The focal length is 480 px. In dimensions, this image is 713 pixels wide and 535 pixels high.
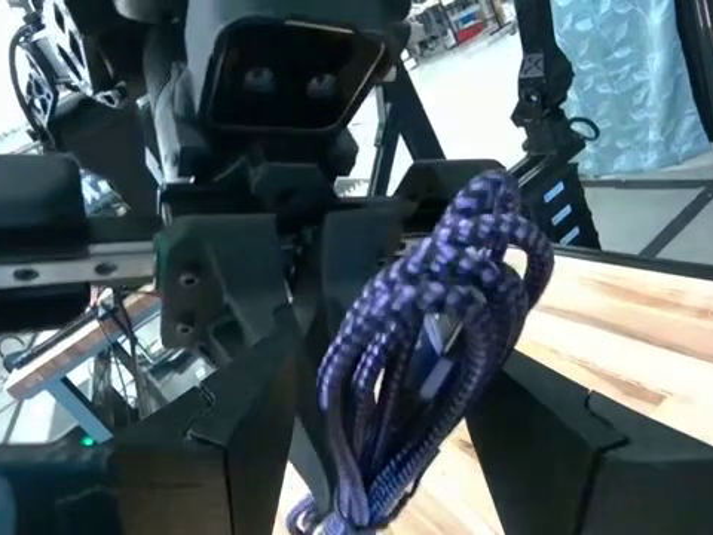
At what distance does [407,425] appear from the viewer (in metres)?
0.093

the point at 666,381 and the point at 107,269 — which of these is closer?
the point at 107,269

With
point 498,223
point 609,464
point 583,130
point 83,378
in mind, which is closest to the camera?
point 609,464

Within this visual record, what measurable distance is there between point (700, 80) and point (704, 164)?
0.363 meters

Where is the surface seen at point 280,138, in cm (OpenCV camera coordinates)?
(-2.5, -4.1, 15.5)

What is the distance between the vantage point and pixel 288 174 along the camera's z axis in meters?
0.151

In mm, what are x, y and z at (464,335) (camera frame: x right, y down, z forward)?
(18, 11, 79)

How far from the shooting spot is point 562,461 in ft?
0.218

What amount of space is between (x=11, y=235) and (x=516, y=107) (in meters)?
0.820

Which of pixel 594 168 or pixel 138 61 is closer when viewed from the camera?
pixel 138 61

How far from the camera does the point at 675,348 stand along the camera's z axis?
41.0 centimetres

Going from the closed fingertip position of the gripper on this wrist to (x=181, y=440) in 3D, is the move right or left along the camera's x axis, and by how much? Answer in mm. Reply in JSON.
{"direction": "left", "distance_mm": 29}

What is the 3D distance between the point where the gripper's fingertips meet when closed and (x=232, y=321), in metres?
0.062

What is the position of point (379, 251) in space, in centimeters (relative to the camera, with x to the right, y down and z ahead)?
(0.7, -0.5, 15.0)

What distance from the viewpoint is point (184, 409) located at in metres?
0.067

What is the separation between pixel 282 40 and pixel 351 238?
0.187 feet

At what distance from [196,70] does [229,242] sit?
0.165 feet

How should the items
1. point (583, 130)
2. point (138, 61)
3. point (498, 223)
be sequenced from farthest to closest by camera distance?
point (583, 130) > point (138, 61) > point (498, 223)

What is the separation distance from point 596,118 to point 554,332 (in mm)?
2401

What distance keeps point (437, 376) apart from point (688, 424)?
0.360 metres

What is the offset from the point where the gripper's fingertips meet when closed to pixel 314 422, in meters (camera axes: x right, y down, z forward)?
(-0.018, 0.018, 0.010)

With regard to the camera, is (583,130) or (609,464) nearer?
(609,464)

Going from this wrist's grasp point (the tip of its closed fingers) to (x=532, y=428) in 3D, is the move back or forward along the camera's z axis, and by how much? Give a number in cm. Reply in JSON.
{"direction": "back", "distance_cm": 3.6}

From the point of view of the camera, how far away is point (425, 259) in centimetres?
7.9

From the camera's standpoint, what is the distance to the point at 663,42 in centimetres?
206.5

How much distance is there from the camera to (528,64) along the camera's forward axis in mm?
739

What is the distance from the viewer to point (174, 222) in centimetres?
12.3
